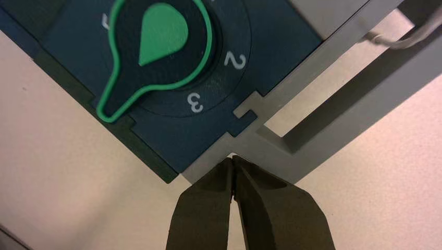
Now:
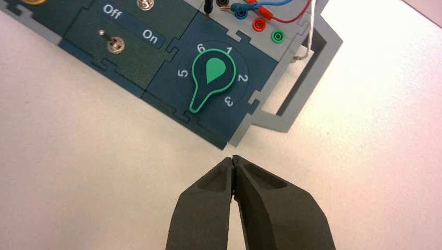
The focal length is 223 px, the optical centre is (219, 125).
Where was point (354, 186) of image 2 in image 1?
out of view
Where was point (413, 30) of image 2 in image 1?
out of view
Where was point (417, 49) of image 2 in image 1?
out of view
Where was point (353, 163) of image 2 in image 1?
out of view
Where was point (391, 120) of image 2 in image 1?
out of view
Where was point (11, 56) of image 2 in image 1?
out of view
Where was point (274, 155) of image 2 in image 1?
out of view
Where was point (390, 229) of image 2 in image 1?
out of view
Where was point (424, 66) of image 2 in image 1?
out of view
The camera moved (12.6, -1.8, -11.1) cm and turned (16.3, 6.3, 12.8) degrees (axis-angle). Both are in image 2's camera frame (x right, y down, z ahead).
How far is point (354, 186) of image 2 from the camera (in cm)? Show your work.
Match in image 1: out of view, so can't triangulate
Depth by eye ≈ 32.1 cm
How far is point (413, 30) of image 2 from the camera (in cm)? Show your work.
Match in image 1: out of view, so can't triangulate
Depth by eye ≈ 32.9 cm
